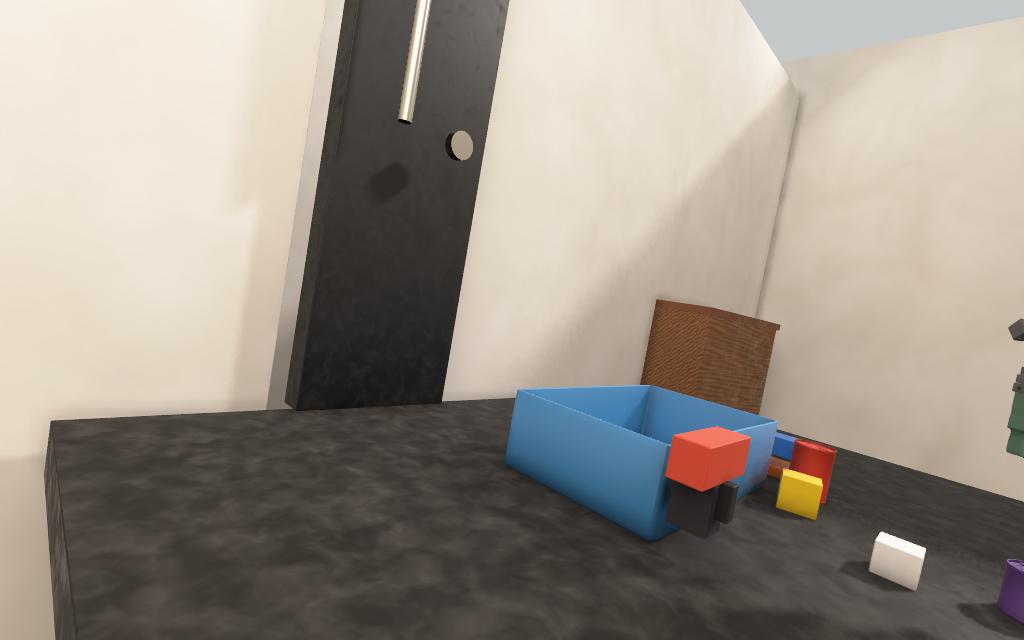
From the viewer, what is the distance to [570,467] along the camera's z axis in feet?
2.340

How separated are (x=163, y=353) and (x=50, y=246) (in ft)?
0.683

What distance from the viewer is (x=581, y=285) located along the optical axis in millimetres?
1546

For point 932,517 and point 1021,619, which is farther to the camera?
point 932,517

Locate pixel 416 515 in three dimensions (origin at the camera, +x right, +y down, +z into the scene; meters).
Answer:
(-0.116, 0.237, 0.586)

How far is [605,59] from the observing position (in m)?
1.448

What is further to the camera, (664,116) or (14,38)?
(664,116)

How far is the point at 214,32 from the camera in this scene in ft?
2.515

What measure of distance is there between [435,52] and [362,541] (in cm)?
90.7

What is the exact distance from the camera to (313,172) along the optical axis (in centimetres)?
234.1

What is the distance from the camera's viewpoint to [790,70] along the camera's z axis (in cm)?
270.0

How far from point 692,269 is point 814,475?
4.295ft

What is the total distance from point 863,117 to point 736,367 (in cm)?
154.0

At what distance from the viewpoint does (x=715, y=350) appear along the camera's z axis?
183.7 centimetres

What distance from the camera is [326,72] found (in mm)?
2309

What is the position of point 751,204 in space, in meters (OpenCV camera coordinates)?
(1.200, -0.579, 2.422)

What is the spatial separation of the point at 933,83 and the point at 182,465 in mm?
3180

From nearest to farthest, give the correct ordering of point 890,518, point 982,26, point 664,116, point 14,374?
1. point 14,374
2. point 890,518
3. point 664,116
4. point 982,26

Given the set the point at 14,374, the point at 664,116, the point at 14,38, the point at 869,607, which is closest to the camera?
the point at 869,607

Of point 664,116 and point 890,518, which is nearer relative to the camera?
point 890,518

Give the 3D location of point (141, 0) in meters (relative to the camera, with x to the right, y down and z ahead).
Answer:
(-0.536, -0.463, 0.700)

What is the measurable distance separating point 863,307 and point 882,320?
9.9 centimetres

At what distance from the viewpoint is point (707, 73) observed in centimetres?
189.5
